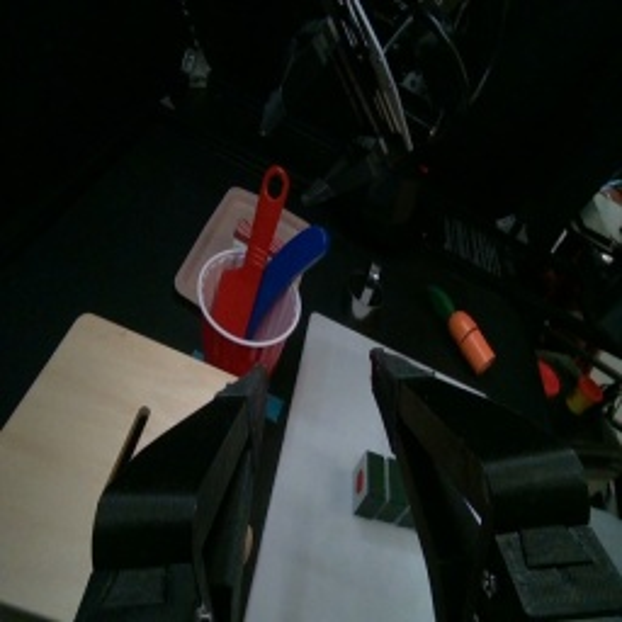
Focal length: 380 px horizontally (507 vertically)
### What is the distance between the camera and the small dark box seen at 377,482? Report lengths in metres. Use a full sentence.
The small dark box seen at 377,482 lies at roughly 0.362 m from the camera.

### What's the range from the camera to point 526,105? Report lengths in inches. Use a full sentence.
The z-distance from the camera to point 526,105 is 25.7 in.

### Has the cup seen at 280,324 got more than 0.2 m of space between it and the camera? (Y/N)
Y.

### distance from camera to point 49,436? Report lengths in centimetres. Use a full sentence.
The distance between the lens and point 49,436 is 23.1 cm.

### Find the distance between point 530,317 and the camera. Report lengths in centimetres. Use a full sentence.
In this image, the depth of point 530,317 is roughly 66.7 cm.

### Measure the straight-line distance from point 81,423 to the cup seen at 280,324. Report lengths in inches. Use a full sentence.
Going straight from point 81,423 to the cup seen at 280,324 covers 7.1 in.

